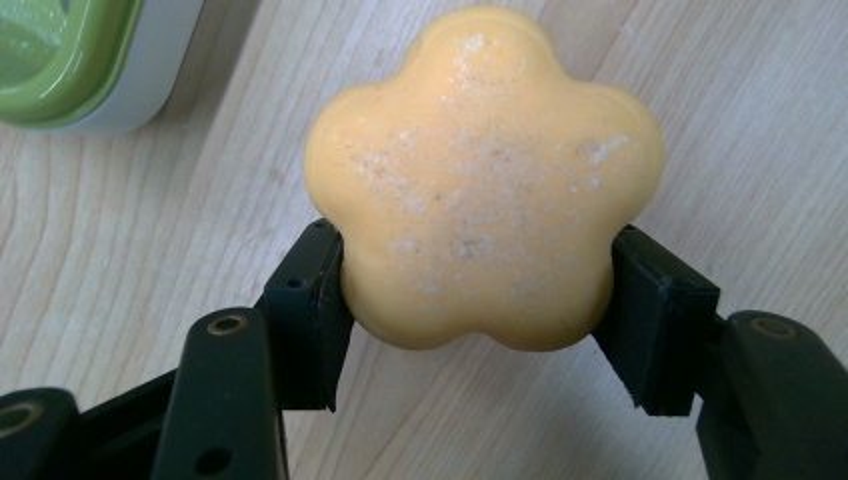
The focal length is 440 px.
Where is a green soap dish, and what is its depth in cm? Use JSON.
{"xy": [93, 53], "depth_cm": 9.0}
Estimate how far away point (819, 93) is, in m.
0.11
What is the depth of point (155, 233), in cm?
12.9
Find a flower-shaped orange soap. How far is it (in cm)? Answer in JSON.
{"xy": [485, 161], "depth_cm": 6.1}
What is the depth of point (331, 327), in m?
0.07
